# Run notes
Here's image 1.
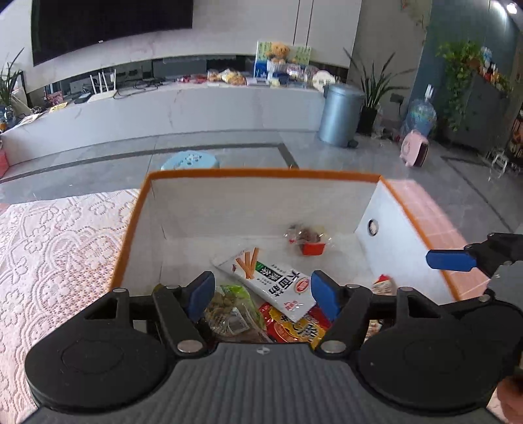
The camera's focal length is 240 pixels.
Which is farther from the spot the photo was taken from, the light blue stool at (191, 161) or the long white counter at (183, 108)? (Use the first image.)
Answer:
long white counter
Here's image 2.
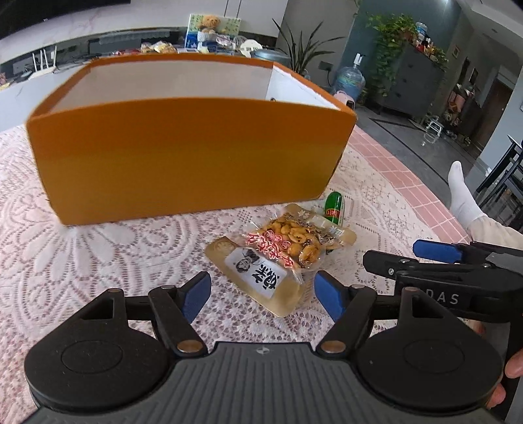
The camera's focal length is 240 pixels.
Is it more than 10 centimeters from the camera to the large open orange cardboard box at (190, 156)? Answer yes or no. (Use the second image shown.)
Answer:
Yes.
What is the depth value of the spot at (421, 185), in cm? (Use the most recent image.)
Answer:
42.3
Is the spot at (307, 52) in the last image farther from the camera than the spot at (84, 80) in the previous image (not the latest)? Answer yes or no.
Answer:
Yes.
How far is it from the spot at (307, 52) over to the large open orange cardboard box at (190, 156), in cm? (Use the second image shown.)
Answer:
199.0
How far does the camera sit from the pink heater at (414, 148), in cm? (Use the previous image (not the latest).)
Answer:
141.7
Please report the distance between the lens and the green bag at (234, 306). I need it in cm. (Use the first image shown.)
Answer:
19.7
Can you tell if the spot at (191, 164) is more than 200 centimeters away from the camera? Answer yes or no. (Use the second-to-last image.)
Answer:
No.
